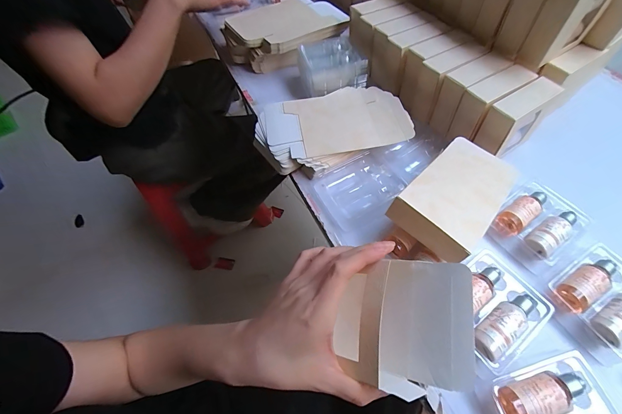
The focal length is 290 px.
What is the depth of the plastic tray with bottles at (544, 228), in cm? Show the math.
Endpoints: (503, 204), (572, 251)
Real size ≈ 10.2 cm
Size in the image = sqrt((572 - 503)^2 + (251 - 204)^2) = 83 px
Distance from the camera = focal length * real size / size in the image = 290 * 10.2 / 83 = 35.6 cm
